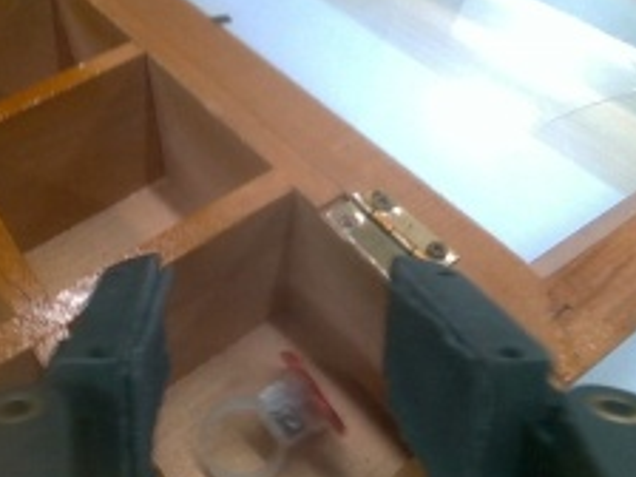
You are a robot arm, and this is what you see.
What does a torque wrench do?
It tightens a bolt or nut to a set torque.
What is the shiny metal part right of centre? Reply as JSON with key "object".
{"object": "hinge"}
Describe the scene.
A wooden box divided into compartments is seen up close, with two dark gripper fingers reaching in from the bottom of the view. One compartment holds a small item with clear and red parts. The box has a metal hinge on its edge, and a bright, pale area lies beyond it.
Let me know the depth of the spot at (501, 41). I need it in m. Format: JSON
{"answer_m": 0.249}
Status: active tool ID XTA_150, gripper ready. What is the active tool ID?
XTA_150
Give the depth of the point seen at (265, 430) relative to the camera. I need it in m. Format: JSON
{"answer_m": 0.148}
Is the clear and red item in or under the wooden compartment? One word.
In
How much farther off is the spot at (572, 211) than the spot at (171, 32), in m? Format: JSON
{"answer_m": 0.030}
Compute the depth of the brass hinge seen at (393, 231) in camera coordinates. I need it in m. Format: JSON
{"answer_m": 0.130}
